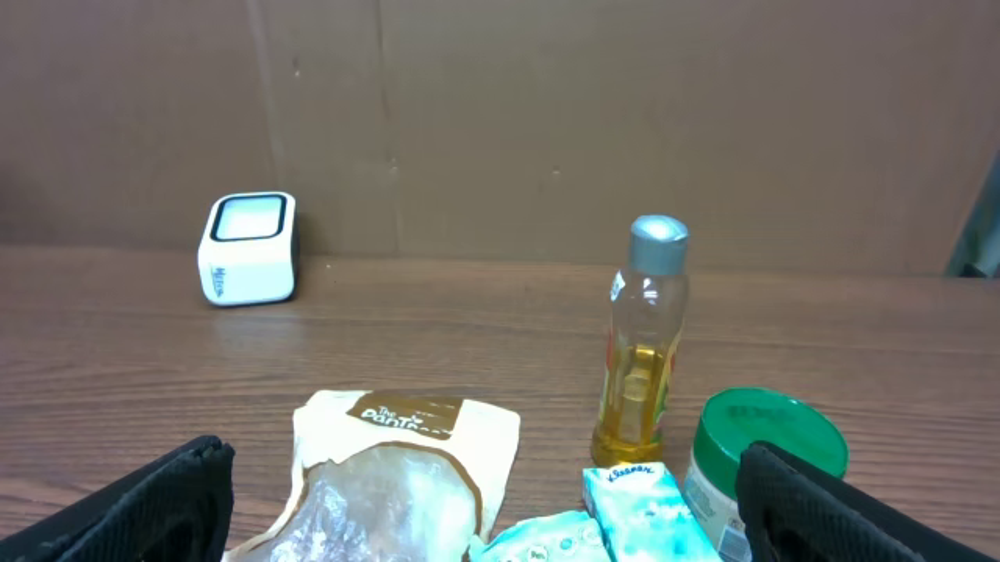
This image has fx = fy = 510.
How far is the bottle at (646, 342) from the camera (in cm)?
28.2
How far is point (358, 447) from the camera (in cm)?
29.3
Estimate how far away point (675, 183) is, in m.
0.578
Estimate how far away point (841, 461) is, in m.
0.226
